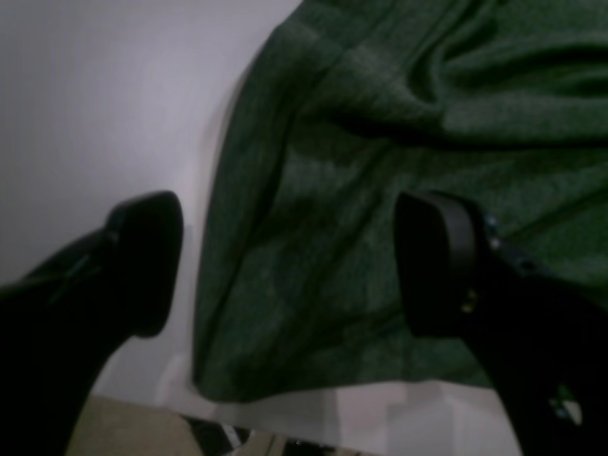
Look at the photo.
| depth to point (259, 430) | 13 centimeters |
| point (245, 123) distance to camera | 14 centimeters |
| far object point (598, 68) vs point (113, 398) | Point (598, 68) |
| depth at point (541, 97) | 16 centimeters |
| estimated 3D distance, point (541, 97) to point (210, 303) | 18 centimeters |
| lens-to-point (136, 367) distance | 13 centimeters |
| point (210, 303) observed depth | 13 centimeters |
